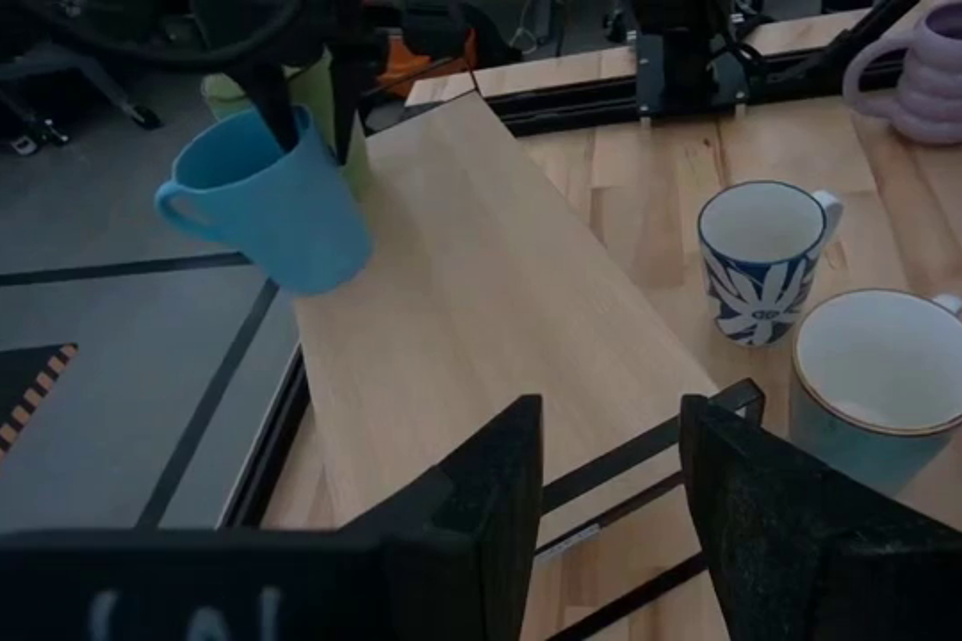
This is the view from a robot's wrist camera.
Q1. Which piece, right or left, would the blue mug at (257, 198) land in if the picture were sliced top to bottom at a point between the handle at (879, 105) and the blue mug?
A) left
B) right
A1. A

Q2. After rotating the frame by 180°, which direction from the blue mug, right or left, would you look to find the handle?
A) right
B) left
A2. B

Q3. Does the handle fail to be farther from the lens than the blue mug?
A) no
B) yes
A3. A

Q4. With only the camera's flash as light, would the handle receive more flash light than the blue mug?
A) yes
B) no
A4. B

